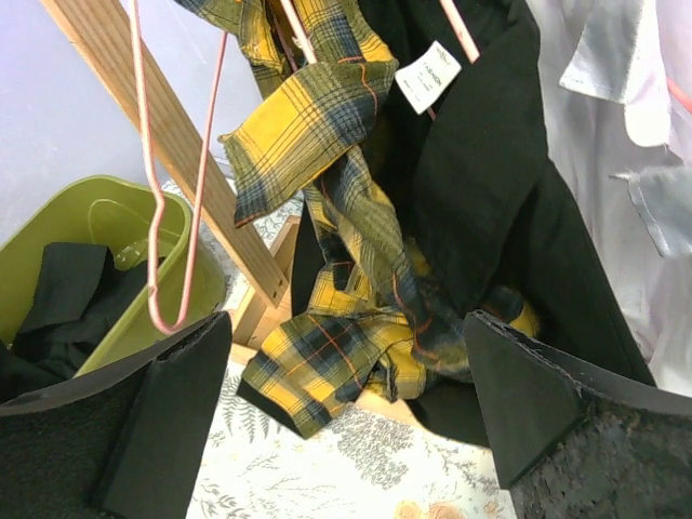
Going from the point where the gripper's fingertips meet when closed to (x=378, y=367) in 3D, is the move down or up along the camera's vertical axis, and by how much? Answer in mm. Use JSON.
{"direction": "down", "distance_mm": 95}

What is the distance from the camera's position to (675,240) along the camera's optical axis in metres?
0.217

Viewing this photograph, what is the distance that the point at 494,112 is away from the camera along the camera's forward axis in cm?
16.5

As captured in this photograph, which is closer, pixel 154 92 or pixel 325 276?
pixel 154 92

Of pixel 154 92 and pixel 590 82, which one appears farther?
pixel 154 92

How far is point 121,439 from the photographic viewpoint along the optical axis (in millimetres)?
78

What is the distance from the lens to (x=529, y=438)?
9.5cm

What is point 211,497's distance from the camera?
20.31 inches

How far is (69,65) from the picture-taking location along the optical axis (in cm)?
68.7

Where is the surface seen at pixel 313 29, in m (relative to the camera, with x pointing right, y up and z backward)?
(-0.025, 0.158, -0.283)

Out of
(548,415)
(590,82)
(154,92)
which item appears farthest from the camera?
(154,92)

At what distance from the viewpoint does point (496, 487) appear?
0.463 m

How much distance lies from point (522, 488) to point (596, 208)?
31.6 centimetres

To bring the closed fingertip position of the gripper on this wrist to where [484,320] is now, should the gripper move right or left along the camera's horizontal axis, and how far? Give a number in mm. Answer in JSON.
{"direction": "right", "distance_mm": 41}

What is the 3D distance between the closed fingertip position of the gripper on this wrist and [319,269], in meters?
0.405

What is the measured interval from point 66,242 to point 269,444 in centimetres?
41.4

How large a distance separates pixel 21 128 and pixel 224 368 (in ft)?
2.462

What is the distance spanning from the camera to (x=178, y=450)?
4.04 inches

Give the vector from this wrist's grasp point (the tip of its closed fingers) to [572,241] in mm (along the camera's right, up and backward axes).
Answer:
(84, 27, -7)

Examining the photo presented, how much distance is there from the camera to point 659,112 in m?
0.215

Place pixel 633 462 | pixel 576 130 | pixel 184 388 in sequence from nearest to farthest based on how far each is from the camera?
pixel 633 462
pixel 184 388
pixel 576 130

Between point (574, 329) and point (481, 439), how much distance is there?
174 millimetres

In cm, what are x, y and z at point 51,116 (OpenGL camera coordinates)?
(-49.2, 24.5, -69.0)

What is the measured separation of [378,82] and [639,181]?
0.481 feet

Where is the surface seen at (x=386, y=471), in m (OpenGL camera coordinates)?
(0.043, -0.243, -0.493)

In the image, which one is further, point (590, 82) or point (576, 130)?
point (576, 130)

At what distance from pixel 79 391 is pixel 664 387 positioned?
431mm
